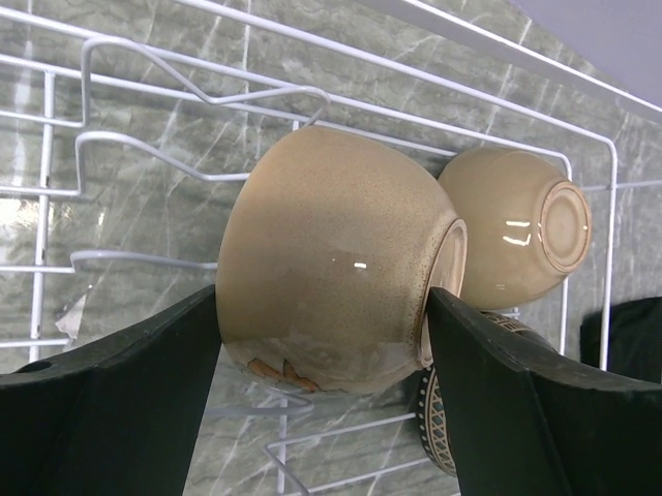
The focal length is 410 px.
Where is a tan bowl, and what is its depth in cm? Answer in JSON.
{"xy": [343, 231], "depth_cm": 12.7}
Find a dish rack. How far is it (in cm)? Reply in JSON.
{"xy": [244, 102], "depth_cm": 22.3}
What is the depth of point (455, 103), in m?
0.30
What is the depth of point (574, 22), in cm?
34.0
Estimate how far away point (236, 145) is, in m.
0.22
